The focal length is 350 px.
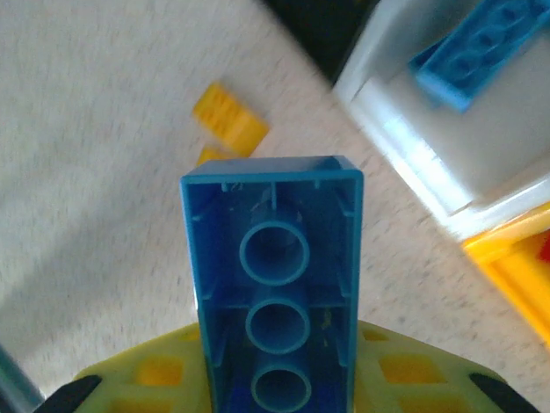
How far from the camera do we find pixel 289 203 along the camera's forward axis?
72 millimetres

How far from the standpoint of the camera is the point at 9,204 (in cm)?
36.6

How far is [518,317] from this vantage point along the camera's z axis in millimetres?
209

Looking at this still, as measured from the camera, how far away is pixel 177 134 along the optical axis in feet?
0.976

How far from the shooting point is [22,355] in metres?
0.352

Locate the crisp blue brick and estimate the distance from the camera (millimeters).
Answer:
(273, 286), 71 millimeters

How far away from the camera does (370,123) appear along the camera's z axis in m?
0.208

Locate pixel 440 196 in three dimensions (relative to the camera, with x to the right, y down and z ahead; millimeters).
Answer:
(93, -6, 191)

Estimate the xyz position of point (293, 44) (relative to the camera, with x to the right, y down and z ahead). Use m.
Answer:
(0.015, -0.125, 0.264)

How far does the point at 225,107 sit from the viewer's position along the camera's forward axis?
0.852ft

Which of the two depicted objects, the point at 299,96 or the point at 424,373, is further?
the point at 299,96

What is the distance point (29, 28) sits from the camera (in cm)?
36.4

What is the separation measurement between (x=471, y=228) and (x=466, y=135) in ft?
0.240

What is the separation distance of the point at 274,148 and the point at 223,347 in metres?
0.206

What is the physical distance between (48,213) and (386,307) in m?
0.331

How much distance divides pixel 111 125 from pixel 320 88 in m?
0.199

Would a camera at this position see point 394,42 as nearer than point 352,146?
Yes

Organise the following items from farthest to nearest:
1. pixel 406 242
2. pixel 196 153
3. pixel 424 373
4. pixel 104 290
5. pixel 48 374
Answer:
pixel 48 374, pixel 104 290, pixel 196 153, pixel 406 242, pixel 424 373
